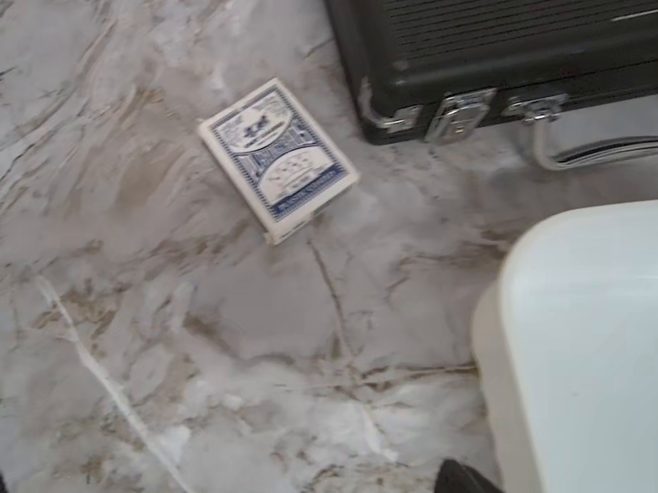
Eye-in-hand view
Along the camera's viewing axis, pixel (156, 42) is 32.8 cm out.
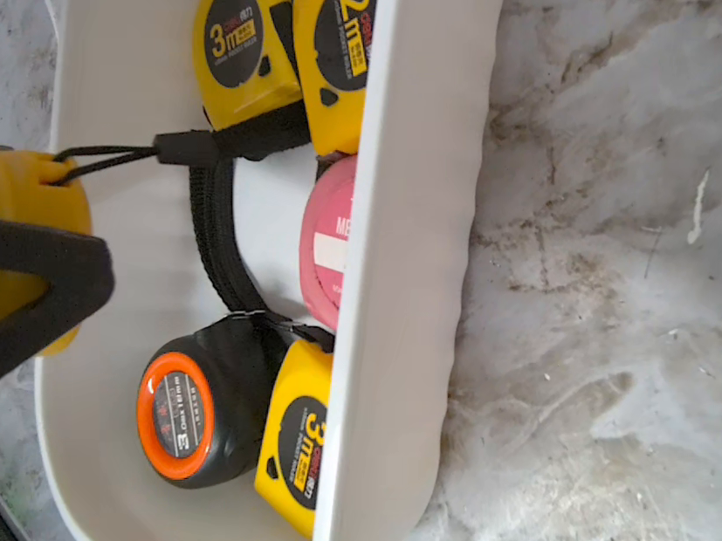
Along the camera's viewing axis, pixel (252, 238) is 27.0 cm out.
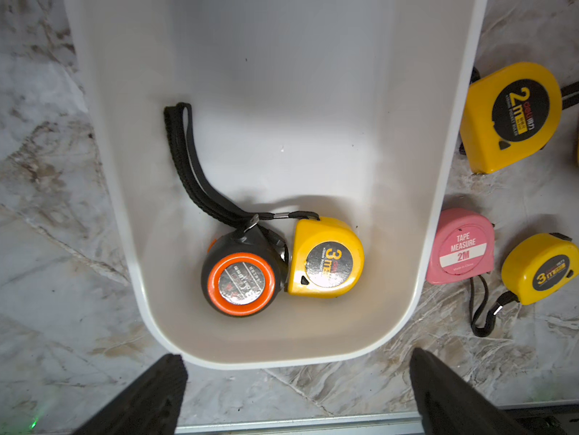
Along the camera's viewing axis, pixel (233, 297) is 16.6 cm out.
